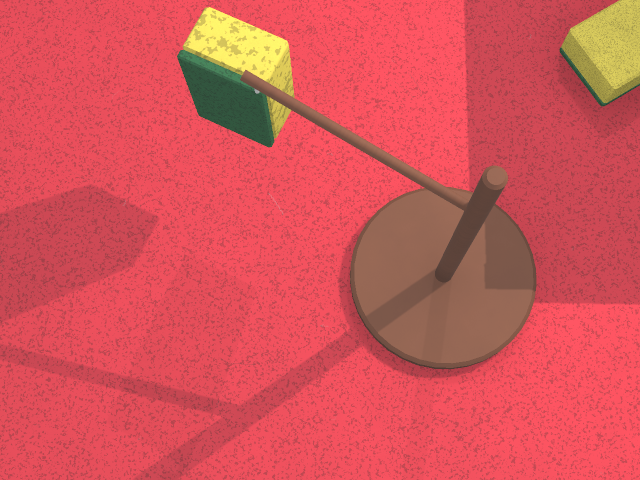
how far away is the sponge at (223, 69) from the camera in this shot 50.6 centimetres
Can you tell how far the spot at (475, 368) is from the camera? 65.6 centimetres
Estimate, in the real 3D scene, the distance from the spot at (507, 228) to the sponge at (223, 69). 27.2 centimetres
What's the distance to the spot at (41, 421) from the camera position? 64.9 centimetres
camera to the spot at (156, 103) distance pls 71.6 centimetres
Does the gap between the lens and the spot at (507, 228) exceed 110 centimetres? nope
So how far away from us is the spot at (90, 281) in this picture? 67.7 centimetres
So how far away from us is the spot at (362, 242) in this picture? 66.9 centimetres
